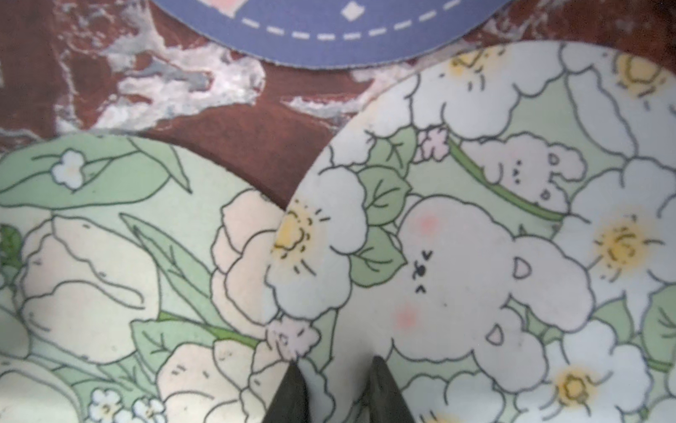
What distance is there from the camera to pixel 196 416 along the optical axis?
0.100 m

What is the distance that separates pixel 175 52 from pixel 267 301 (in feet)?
0.264

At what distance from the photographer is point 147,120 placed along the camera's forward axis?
0.304ft

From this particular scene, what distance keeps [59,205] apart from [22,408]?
7.1 centimetres

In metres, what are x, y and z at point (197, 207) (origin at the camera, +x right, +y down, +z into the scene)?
(-0.047, -0.001, 0.094)

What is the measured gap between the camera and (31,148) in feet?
0.305

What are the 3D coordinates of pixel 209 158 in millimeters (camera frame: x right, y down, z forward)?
(-43, -16, 94)

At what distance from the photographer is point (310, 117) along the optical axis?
3.63 inches

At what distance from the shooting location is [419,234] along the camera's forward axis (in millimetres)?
92

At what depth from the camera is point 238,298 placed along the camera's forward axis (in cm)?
9.6

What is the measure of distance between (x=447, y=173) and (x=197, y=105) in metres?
0.083

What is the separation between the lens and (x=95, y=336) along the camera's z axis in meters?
0.098

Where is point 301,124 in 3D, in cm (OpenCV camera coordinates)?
(-1.2, -2.6, 9.2)

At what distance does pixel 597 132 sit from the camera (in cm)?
9.0

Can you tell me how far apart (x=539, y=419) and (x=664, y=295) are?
2.20 inches

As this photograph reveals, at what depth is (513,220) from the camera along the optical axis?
9.2 centimetres

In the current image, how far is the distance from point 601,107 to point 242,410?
151 mm

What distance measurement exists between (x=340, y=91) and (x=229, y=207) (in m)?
0.051
